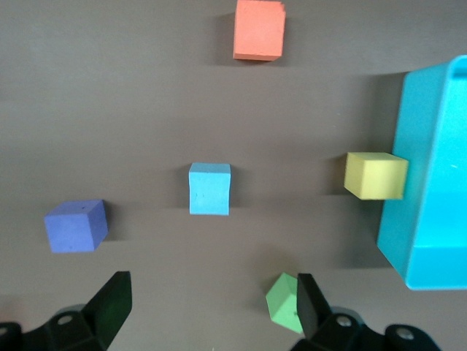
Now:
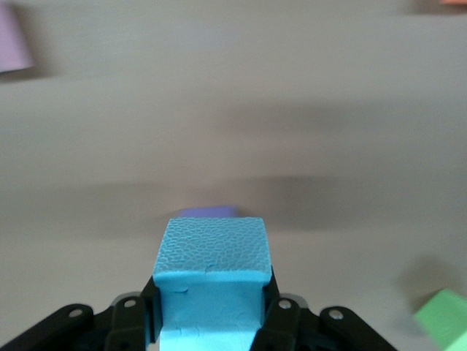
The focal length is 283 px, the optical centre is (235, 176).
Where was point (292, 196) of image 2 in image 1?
[148, 192]
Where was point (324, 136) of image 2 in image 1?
[165, 147]
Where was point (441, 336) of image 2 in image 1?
[274, 308]
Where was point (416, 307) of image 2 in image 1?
[265, 288]
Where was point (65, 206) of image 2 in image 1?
out of view
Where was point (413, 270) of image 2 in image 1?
[256, 256]
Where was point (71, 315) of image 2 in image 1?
on the gripper
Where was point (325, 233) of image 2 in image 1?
[178, 223]
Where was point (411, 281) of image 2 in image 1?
[256, 265]
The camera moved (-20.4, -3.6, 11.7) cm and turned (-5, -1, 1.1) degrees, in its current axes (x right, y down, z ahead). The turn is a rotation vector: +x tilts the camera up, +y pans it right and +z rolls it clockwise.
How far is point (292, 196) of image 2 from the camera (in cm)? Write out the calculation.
In image 1: (148, 192)
Lens distortion: small
Without the rotation = (148, 192) rotated by (5, 1, -1.1) degrees = (154, 169)
Disparity in x = 154 - 292 = -138 px
Pixels from centre = 154 - 235 = -81 px
Depth = (focal length * move right - pixels from centre * move ahead) / disparity = (283 * (-20.4) - (-81) * 11.7) / (-138) = (-5773.2 - (-947.7)) / (-138) = -4825.5 / (-138) = 35.0 cm
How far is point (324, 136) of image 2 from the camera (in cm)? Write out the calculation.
In image 1: (165, 147)
Lens distortion: small
Without the rotation = (165, 147) rotated by (5, 1, -1.1) degrees = (169, 123)
Disparity in x = 169 - 324 = -155 px
Pixels from centre = 169 - 235 = -66 px
Depth = (focal length * move right - pixels from centre * move ahead) / disparity = (283 * (-20.4) - (-66) * 11.7) / (-155) = (-5773.2 - (-772.2)) / (-155) = -5001 / (-155) = 32.3 cm
